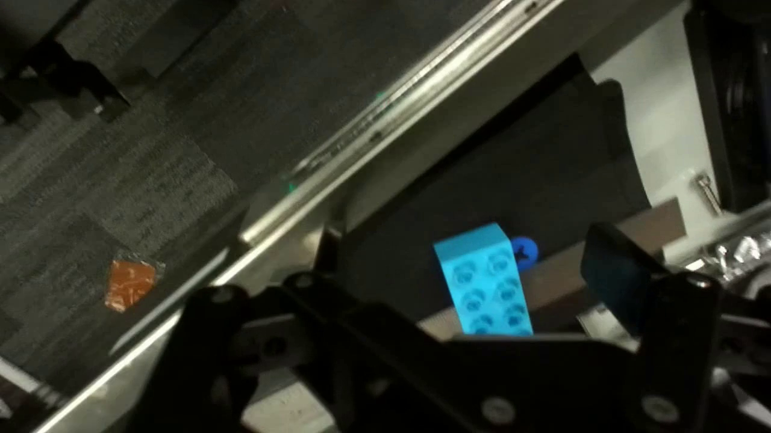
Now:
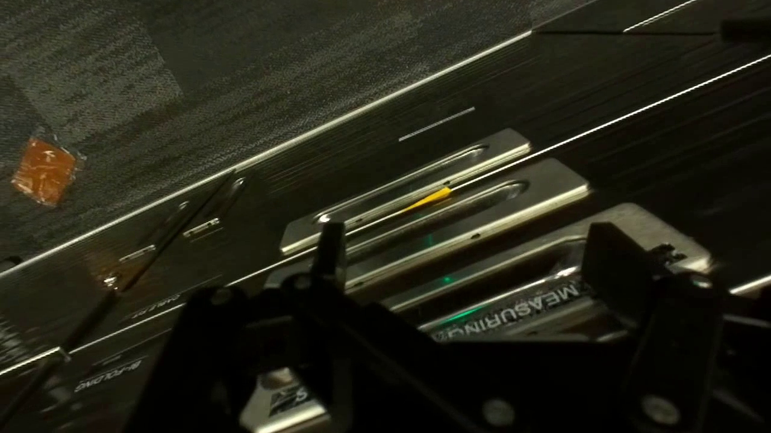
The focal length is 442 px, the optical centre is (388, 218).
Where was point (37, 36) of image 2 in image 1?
[101, 173]
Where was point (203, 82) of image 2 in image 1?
[252, 171]
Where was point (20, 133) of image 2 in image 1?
[103, 259]
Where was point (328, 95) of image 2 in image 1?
hidden
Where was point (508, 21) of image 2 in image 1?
hidden
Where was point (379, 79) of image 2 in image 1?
hidden
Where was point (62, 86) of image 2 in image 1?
[131, 209]
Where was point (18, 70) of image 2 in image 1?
[91, 206]
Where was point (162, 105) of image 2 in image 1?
[221, 201]
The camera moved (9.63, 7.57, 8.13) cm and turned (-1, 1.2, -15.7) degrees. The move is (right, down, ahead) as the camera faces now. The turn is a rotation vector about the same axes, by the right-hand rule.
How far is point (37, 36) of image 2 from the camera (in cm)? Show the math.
In image 1: (101, 173)
Lens distortion: small
Without the rotation = (101, 173) rotated by (1, -1.2, 15.7) degrees = (111, 86)
Shift in x = 111 − 37 = 74 px
Pixels from centre = 111 − 388 = -277 px
Depth = (focal length × move right − pixels from centre × move ahead) ÷ shift = (442 × 9.63 − (-277) × 8.13) ÷ 74 = (4256.46 − (-2252.01)) ÷ 74 = 6508.47 ÷ 74 = 88.0 cm
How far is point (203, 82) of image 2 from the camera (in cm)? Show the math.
In image 1: (252, 171)
Lens distortion: small
Without the rotation = (252, 171) rotated by (1, -1.2, 15.7) degrees = (261, 126)
Shift in x = 261 − 203 = 58 px
Pixels from centre = 261 − 388 = -127 px
Depth = (focal length × move right − pixels from centre × move ahead) ÷ shift = (442 × 9.63 − (-127) × 8.13) ÷ 58 = (4256.46 − (-1032.51)) ÷ 58 = 5288.97 ÷ 58 = 91.2 cm
